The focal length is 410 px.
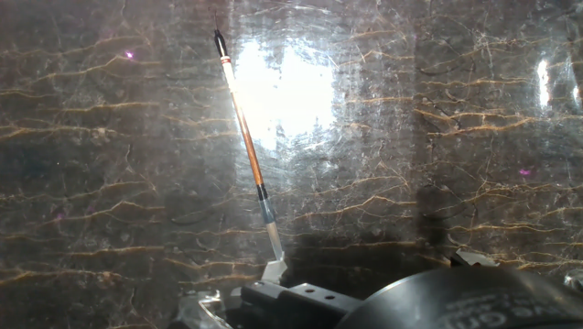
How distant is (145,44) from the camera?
424mm

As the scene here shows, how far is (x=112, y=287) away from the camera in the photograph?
1.412ft

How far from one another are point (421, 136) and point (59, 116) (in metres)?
0.369

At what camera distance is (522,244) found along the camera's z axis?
421mm

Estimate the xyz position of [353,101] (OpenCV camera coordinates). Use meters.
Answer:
(0.063, -0.064, 0.422)

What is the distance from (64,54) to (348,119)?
296 millimetres

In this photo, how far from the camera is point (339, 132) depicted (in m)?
0.422

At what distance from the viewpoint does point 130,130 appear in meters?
0.426

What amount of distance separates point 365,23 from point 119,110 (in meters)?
0.265

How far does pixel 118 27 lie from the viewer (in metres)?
0.425

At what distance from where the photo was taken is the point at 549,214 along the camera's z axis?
42.0 centimetres

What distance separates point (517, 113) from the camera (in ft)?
1.373

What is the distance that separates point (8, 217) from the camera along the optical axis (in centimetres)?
43.0

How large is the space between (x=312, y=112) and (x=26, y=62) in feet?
0.968

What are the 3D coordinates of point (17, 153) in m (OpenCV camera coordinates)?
(-0.280, -0.011, 0.429)

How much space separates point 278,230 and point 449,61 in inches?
9.60

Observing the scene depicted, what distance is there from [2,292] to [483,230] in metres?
0.501

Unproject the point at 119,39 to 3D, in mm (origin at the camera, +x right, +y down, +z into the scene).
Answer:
(-174, -126, 425)
